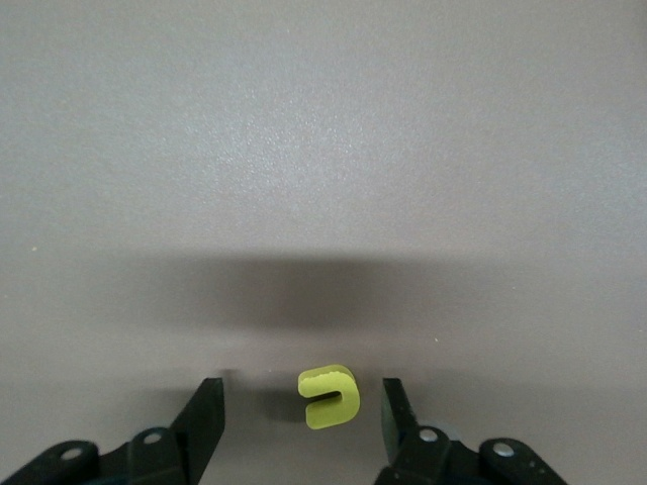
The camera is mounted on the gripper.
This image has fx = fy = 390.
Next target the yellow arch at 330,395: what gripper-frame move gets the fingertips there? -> right: 0.012 m / down: 0.002 m / forward: 0.003 m
